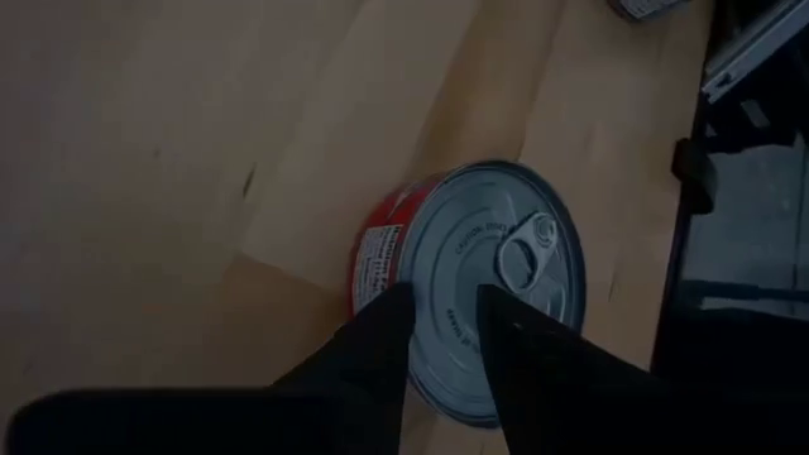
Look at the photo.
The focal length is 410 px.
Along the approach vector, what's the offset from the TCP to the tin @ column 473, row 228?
1.5cm
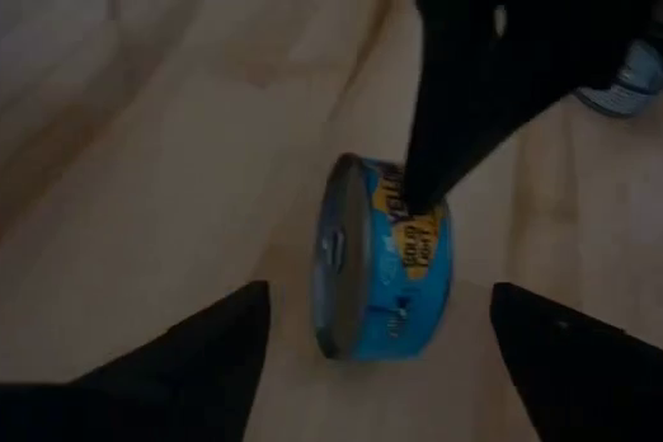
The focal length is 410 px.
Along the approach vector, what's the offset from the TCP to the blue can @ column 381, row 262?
2.3cm
